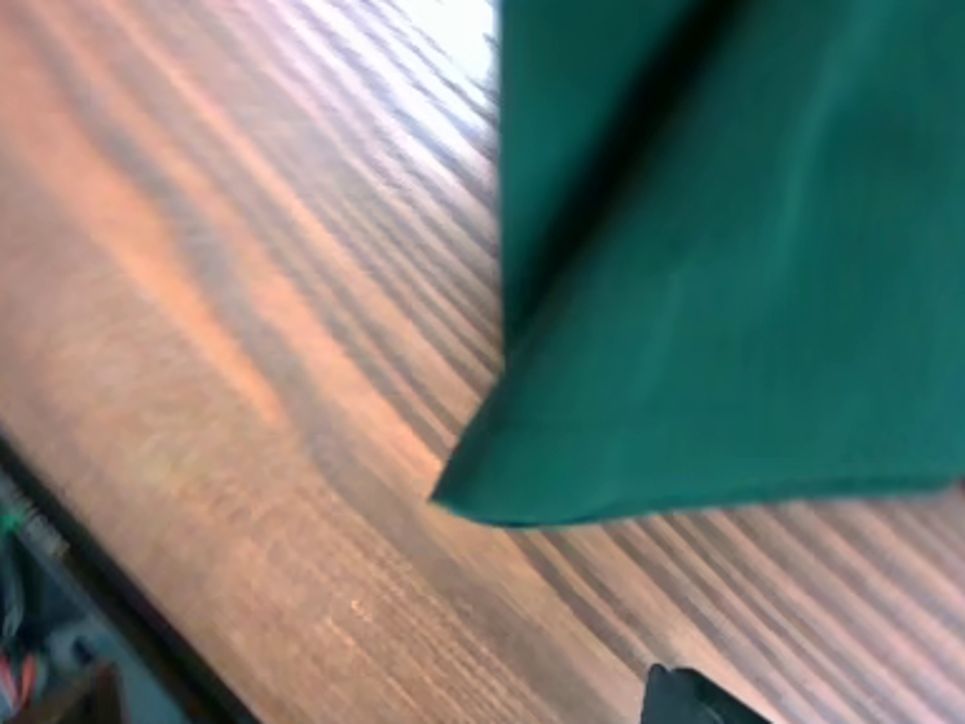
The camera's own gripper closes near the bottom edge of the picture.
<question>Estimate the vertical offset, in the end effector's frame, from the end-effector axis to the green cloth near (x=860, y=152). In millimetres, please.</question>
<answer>The gripper's vertical error to the green cloth near (x=860, y=152), expressed in its own frame, is 47 mm up.</answer>
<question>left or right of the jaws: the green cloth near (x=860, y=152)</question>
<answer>To reach the green cloth near (x=860, y=152), the hand has to go right.</answer>
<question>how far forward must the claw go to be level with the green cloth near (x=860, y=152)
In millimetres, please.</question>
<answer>Along the gripper's pointing direction, the green cloth near (x=860, y=152) lies ahead of the fingertips by 121 mm.</answer>
